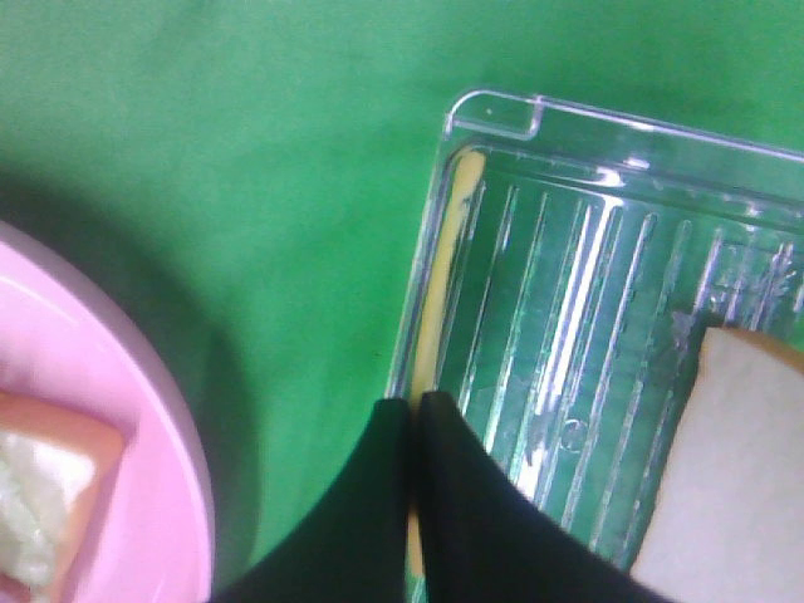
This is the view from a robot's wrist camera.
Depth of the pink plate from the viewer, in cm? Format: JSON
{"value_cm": 20.5}
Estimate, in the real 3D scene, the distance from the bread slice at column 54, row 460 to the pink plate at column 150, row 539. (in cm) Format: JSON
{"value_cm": 4.3}
